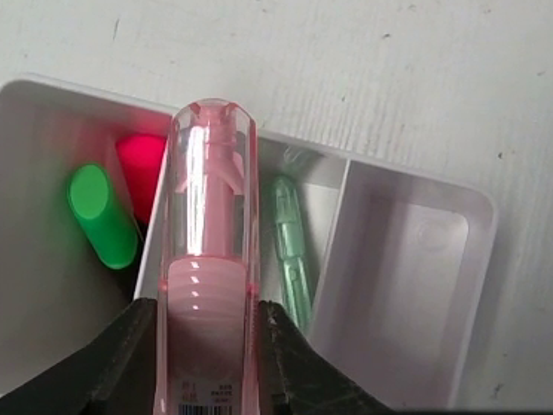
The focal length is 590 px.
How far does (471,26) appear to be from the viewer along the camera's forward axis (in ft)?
0.88

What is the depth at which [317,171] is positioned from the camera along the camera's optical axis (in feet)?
0.76

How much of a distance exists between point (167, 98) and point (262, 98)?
0.05 meters

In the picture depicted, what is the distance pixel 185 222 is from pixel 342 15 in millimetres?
178

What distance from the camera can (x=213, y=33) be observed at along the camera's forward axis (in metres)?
0.30

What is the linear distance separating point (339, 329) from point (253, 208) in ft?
0.45

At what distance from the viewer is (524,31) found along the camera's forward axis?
0.26m

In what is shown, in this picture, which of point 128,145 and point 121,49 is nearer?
point 128,145

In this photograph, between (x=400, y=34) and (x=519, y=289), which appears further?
(x=400, y=34)

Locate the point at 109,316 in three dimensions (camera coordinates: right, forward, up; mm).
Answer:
(-71, 241, -46)

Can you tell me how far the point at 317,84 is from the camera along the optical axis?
0.28 metres

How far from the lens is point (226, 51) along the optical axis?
0.965 ft

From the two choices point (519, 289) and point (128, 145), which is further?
point (519, 289)

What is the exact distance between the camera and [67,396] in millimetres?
81

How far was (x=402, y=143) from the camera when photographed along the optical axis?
27.1cm

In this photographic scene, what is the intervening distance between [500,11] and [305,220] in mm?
124

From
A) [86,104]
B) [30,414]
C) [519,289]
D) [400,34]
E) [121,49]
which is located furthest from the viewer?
[121,49]

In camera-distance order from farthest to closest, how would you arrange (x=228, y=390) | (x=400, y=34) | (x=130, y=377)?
(x=400, y=34)
(x=228, y=390)
(x=130, y=377)

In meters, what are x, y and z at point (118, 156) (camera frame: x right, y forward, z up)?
(-0.060, 0.218, 0.019)

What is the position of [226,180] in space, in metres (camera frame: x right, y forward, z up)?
(-0.012, 0.140, 0.006)

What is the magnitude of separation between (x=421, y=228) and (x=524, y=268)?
0.04m

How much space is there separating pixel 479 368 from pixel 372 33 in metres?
0.16

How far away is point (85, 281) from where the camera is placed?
0.726 feet
